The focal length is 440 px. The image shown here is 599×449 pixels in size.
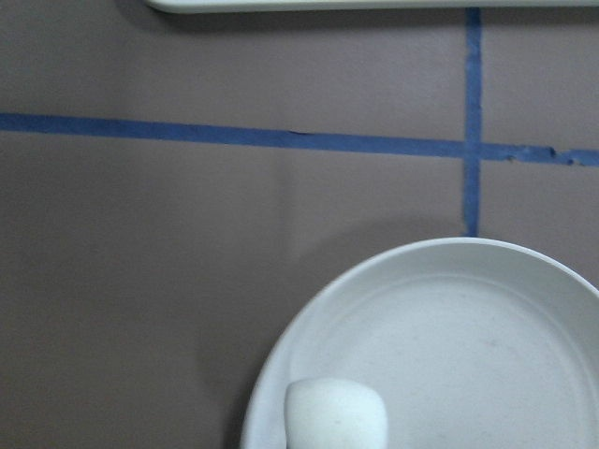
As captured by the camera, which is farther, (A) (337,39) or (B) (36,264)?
(A) (337,39)

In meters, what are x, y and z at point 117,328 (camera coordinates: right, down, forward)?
(-0.094, 0.052, 0.224)

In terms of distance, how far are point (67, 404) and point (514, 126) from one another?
284 millimetres

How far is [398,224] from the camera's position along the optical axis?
0.240 meters

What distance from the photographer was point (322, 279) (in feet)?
0.766

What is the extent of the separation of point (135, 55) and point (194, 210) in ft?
0.304

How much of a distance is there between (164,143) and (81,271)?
80 millimetres

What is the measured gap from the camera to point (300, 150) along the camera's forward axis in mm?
241

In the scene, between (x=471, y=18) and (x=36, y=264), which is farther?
(x=471, y=18)

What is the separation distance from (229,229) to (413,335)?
4.42 inches

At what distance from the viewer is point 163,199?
23.3cm

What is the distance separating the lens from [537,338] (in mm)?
233

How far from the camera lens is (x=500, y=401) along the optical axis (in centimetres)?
22.8

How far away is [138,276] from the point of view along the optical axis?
0.228 meters

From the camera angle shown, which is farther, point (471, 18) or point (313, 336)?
point (471, 18)

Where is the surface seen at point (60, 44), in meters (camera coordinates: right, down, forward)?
(-0.132, -0.101, 0.238)

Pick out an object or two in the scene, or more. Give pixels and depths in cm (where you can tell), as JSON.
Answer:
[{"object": "tray", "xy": [309, 5]}, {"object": "bun", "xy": [335, 416], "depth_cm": 14.2}, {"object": "plate", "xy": [467, 347], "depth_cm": 23.1}]

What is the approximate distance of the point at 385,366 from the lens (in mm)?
227
